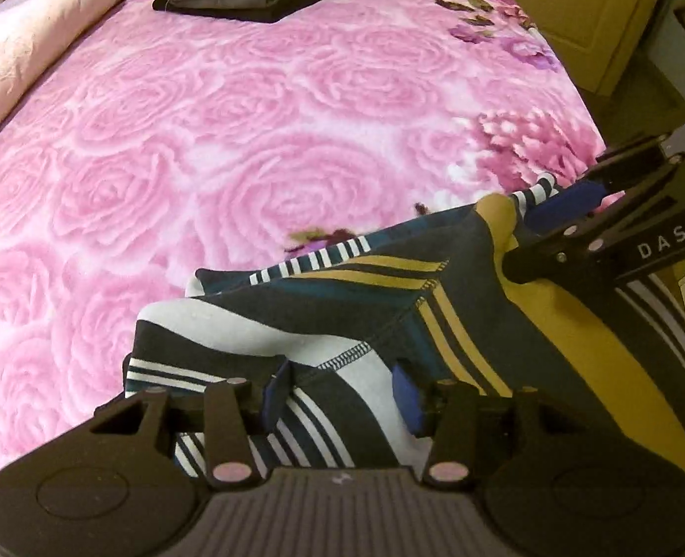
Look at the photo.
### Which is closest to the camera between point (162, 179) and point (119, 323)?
point (119, 323)

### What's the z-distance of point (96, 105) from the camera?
32.3 cm

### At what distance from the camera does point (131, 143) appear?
28.5 cm

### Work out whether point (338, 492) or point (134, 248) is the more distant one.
point (134, 248)

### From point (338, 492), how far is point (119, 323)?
20.6 cm

